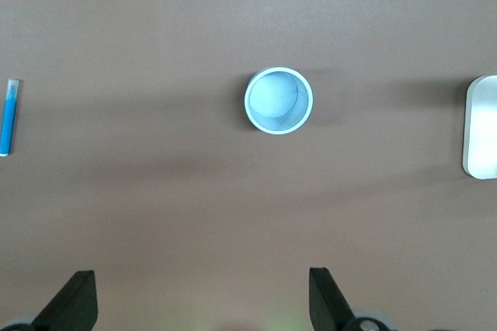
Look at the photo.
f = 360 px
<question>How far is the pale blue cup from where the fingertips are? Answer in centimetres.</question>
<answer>44.0 cm</answer>
